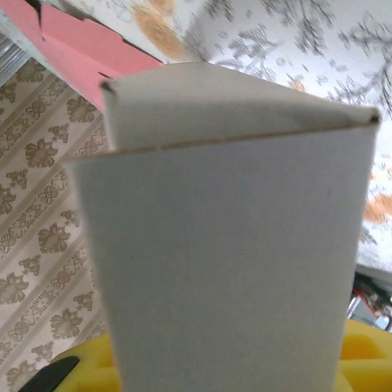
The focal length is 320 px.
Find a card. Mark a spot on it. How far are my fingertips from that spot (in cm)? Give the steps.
Where the fingertips would meet: at (244, 317), depth ≈ 9.3 cm
Card: at (230, 245), depth ≈ 5.0 cm
Forward = object depth - fingertip depth = 5.0 - 9.3 = -4.3 cm
Right of the fingertips ≈ -0.3 cm
Down from the fingertips ≈ -2.8 cm
Straight-line distance = sqrt(forward^2 + right^2 + down^2) = sqrt((-4.3)^2 + (-0.3)^2 + (-2.8)^2) = 5.1 cm
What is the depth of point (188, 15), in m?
0.175
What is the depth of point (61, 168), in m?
0.727
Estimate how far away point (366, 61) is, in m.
0.125
